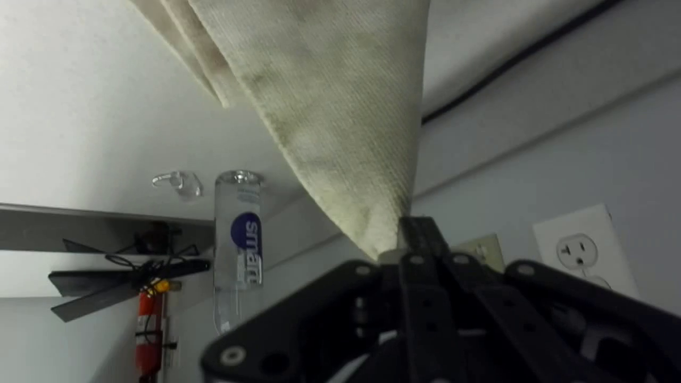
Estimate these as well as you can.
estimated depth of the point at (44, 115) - 17.3 inches
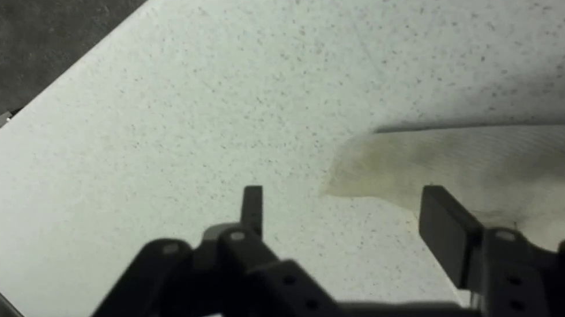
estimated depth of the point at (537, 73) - 7.2 inches
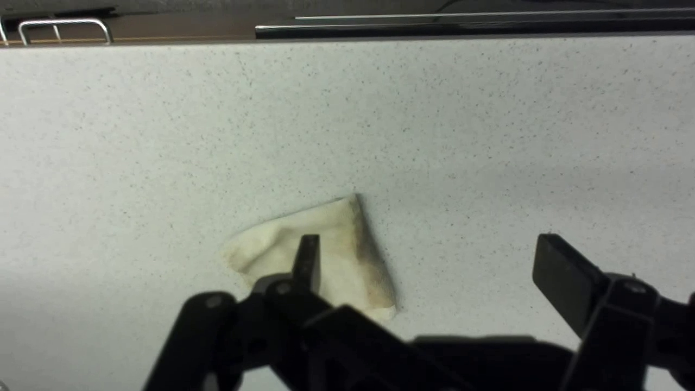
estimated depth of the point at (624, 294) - 4.4 inches
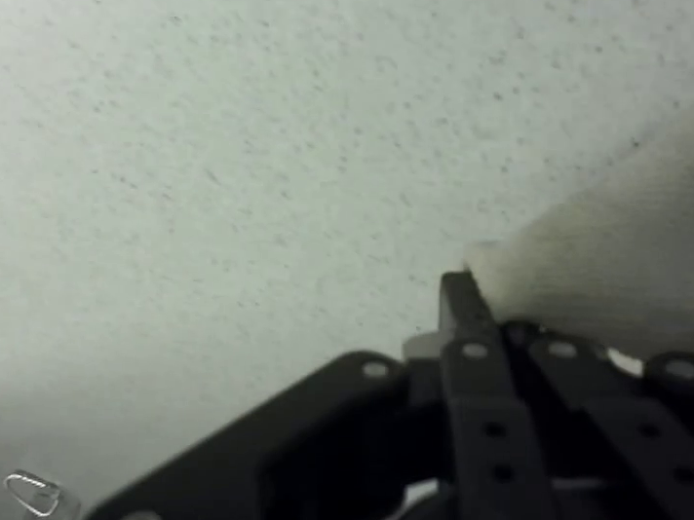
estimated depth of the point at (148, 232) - 13.5 inches
